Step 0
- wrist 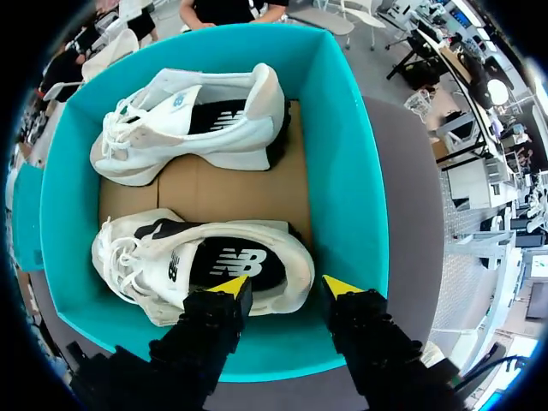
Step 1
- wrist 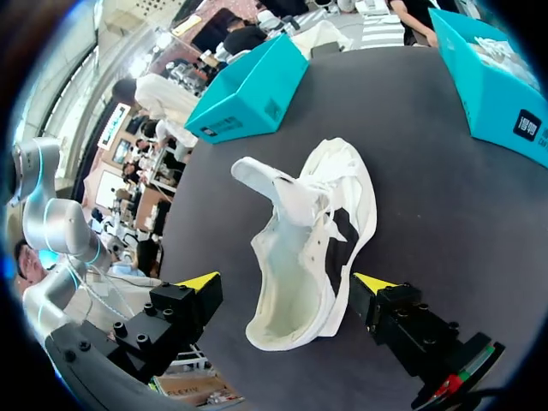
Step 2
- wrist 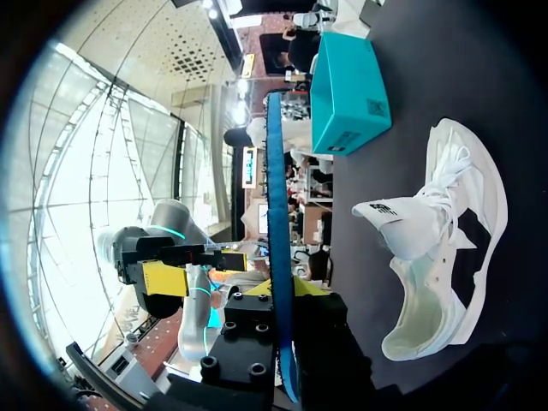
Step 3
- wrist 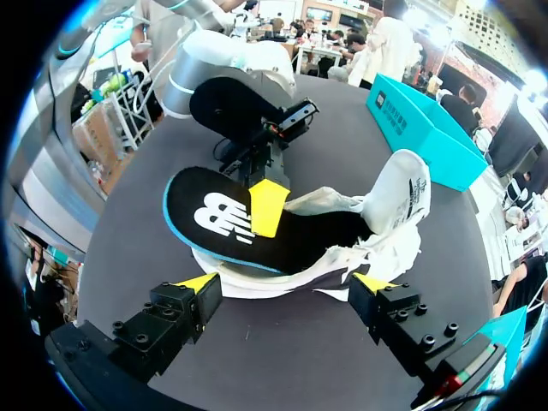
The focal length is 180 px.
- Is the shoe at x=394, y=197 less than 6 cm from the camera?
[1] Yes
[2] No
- [2] No
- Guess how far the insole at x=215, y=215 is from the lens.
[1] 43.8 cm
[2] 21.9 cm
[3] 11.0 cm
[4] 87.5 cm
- [3] 11.0 cm
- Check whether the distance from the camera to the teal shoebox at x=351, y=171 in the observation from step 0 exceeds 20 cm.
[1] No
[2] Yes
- [1] No
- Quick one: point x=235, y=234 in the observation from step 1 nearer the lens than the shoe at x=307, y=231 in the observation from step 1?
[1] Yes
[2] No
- [2] No
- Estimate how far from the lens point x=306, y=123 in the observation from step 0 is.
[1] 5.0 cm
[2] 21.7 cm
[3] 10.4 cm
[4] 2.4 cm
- [2] 21.7 cm
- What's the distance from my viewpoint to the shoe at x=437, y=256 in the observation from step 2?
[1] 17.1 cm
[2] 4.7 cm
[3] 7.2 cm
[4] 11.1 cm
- [4] 11.1 cm
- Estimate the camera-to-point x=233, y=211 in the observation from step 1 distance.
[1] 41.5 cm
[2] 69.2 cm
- [1] 41.5 cm
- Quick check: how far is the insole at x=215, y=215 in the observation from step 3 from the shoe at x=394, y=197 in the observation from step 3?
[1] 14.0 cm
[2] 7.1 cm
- [1] 14.0 cm
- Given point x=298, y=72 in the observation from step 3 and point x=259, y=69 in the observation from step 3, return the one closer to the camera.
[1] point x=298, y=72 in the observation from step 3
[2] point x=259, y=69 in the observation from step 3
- [2] point x=259, y=69 in the observation from step 3
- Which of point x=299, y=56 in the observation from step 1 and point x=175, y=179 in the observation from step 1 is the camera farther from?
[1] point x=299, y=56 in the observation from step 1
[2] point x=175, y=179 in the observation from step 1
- [2] point x=175, y=179 in the observation from step 1
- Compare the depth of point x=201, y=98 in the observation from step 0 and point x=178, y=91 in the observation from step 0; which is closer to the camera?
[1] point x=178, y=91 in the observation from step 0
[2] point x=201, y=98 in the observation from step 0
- [1] point x=178, y=91 in the observation from step 0
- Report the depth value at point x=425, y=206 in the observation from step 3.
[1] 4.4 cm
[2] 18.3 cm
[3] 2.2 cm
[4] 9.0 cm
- [4] 9.0 cm
